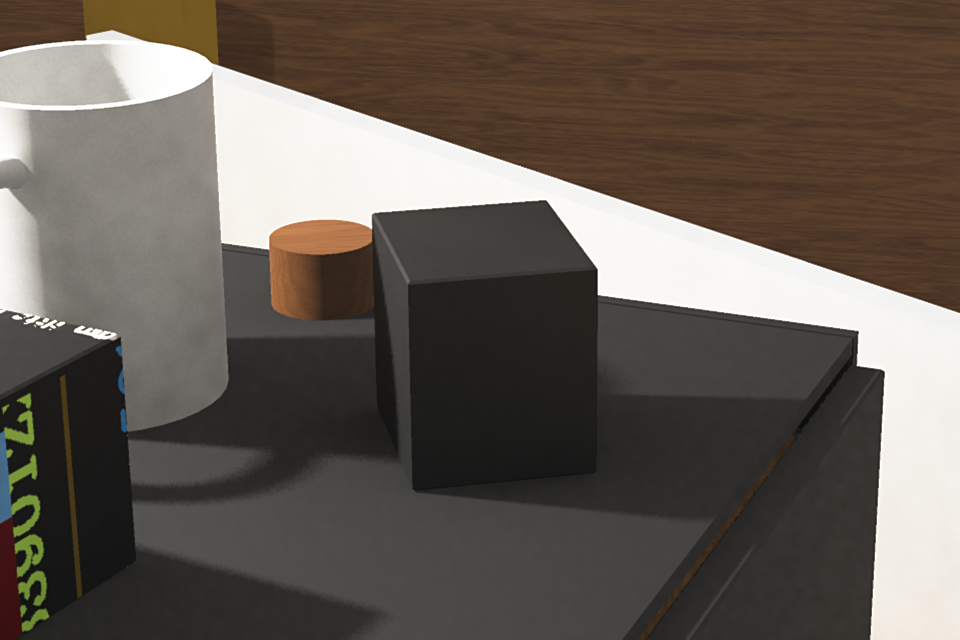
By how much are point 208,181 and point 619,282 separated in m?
0.535

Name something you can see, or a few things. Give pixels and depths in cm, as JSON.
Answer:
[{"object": "cylinder", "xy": [321, 269], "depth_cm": 80.1}]

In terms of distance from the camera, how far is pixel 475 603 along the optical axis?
61.9cm

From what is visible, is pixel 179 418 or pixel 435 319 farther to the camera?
pixel 179 418

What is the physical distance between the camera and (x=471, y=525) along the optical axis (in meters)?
0.661

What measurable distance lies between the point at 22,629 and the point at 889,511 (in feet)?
1.993

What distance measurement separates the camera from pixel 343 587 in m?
0.628

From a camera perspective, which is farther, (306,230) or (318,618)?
(306,230)

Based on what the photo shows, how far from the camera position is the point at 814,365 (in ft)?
2.514

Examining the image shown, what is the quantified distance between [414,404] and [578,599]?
0.273 ft

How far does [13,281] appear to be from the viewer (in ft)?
2.325

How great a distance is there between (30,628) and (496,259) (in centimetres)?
16.6

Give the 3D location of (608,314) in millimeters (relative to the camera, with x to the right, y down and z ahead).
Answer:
(43, -2, 810)

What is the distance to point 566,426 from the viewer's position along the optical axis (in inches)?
26.93

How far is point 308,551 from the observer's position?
64.7 centimetres

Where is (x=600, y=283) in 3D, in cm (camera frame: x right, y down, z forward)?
(6.2, -1.9, 124.6)

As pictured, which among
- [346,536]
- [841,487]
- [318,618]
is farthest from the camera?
[841,487]

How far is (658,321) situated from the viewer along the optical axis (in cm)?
80.4
